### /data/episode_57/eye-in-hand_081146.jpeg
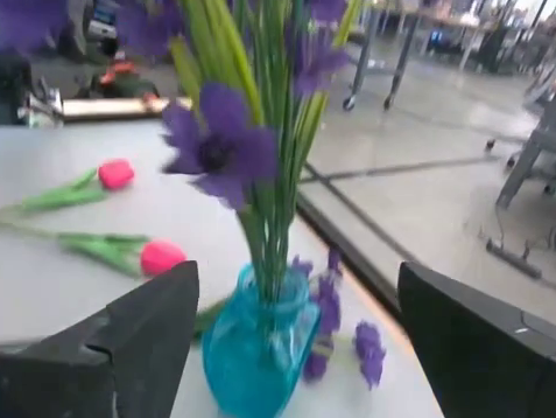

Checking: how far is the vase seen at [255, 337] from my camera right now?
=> 23 cm.
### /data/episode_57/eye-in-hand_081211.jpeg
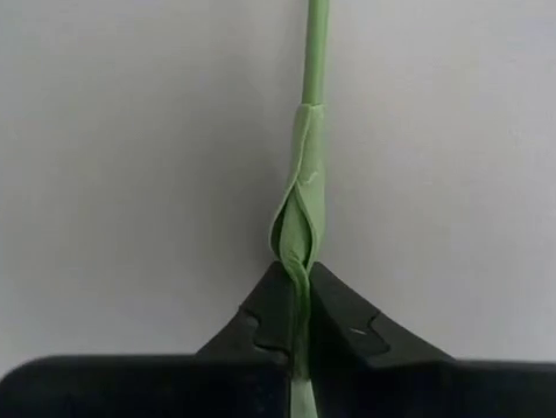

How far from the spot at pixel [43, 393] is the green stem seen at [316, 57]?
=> 8 cm.
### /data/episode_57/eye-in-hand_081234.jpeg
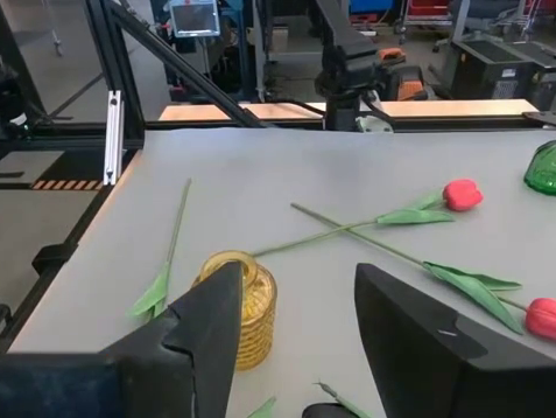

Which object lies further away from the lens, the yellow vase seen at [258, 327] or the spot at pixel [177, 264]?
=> The spot at pixel [177, 264].
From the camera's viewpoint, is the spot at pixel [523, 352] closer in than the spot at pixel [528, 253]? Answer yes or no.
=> Yes.
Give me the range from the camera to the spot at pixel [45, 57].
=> 326 cm.
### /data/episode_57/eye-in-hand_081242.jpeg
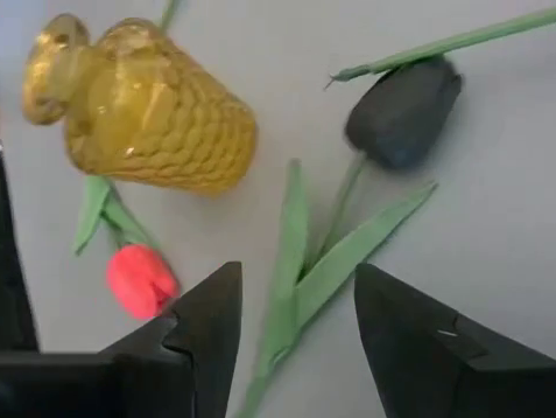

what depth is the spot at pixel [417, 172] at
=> 16 cm.
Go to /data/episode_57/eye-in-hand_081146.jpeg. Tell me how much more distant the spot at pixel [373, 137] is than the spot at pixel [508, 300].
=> 159 cm.
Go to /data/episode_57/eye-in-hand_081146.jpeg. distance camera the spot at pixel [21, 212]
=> 44 cm.
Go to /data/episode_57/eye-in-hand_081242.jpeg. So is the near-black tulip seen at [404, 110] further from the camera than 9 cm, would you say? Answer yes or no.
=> Yes.
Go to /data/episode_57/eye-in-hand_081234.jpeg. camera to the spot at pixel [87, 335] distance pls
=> 36 cm.
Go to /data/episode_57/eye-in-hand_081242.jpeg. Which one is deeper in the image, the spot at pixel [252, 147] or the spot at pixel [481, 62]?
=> The spot at pixel [252, 147].
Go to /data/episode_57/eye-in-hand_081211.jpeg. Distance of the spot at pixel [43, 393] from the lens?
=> 3 cm.
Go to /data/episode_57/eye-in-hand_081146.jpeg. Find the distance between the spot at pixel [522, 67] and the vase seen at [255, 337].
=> 684 cm.
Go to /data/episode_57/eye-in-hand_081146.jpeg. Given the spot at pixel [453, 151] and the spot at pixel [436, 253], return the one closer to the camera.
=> The spot at pixel [436, 253].
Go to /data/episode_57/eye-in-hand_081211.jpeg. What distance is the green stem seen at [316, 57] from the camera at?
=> 9 cm.
